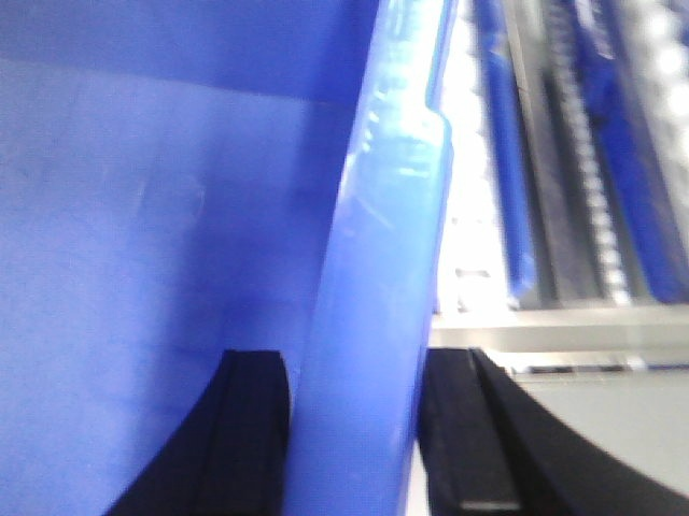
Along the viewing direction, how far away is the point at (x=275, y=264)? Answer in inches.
10.8 in

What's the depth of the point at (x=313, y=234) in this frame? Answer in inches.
11.0 in

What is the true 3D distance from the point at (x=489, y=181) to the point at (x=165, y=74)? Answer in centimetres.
20.9 cm

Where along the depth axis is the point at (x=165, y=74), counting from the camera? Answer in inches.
11.7 in

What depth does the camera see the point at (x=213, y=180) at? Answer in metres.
0.285 m

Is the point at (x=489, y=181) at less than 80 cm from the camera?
yes

